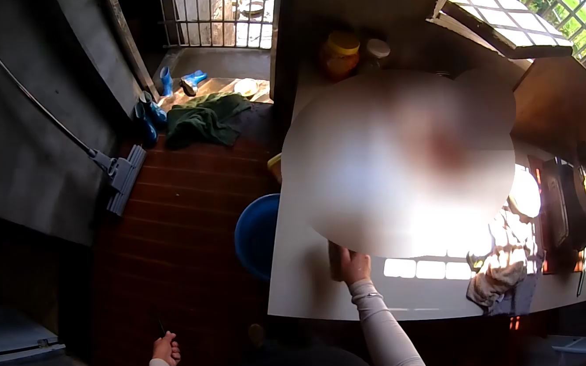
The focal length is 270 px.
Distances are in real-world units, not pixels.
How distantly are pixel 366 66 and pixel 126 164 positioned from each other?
1259mm

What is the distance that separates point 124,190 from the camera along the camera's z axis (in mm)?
1262

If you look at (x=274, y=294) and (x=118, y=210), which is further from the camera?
(x=118, y=210)

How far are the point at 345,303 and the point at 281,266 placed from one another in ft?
0.552

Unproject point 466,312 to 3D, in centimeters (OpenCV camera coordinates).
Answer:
(49.5, 36.6, 59.3)

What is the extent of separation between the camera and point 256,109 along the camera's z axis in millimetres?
1594

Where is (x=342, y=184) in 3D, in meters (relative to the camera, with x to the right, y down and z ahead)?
(0.123, 0.004, 0.665)

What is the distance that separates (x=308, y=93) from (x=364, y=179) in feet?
1.053

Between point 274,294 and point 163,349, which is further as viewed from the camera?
point 274,294

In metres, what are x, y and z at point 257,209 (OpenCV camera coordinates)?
(-0.124, 0.091, 0.934)

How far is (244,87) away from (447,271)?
161.5cm

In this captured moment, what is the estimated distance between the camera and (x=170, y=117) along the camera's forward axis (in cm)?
148.2

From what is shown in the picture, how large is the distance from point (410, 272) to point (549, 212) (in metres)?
0.703

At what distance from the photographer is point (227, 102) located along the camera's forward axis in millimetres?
1558

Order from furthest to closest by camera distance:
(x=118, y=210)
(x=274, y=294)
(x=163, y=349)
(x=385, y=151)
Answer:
1. (x=118, y=210)
2. (x=385, y=151)
3. (x=274, y=294)
4. (x=163, y=349)

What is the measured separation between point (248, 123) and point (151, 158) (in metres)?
0.596

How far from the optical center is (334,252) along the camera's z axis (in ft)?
1.854

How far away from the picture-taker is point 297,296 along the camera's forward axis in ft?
1.844

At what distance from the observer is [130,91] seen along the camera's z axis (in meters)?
1.313

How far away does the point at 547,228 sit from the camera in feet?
2.230

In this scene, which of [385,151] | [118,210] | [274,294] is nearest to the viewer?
[274,294]

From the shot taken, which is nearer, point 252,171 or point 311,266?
point 311,266

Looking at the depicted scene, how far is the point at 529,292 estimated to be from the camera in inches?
23.64
